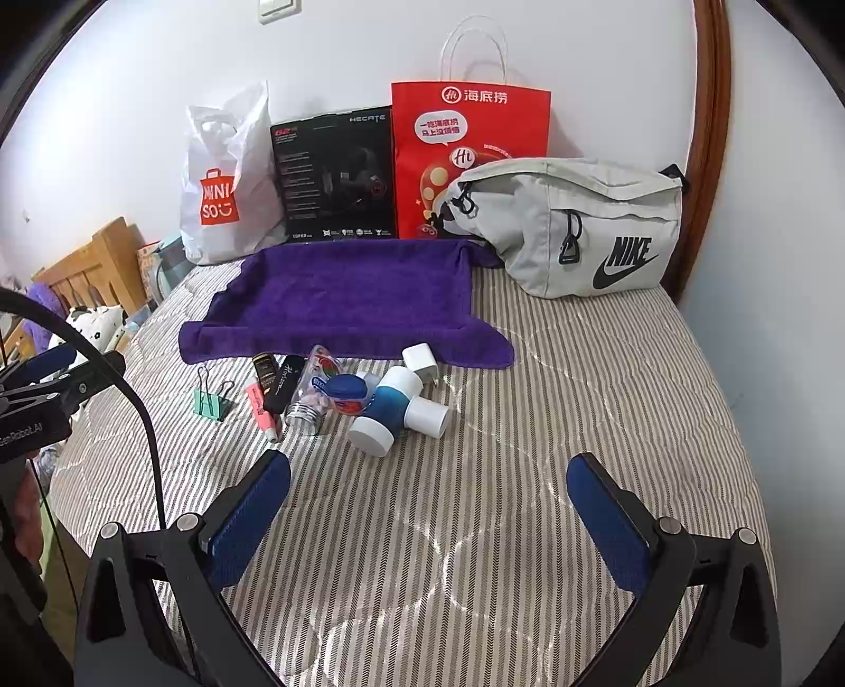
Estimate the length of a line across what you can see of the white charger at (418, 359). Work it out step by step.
Actual span ≈ 3.7 cm
Edges: (412, 346), (429, 382)
Apparent span = √((429 − 412)² + (382 − 346)²) = 40 px
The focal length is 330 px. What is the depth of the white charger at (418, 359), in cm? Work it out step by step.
Depth = focal length × actual span / apparent span = 330 × 3.7 / 40 = 30.5 cm
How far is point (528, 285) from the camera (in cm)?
40.7
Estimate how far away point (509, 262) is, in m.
0.42
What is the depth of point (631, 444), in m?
0.26
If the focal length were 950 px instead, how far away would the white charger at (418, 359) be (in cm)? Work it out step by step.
Depth = focal length × actual span / apparent span = 950 × 3.7 / 40 = 87.9 cm
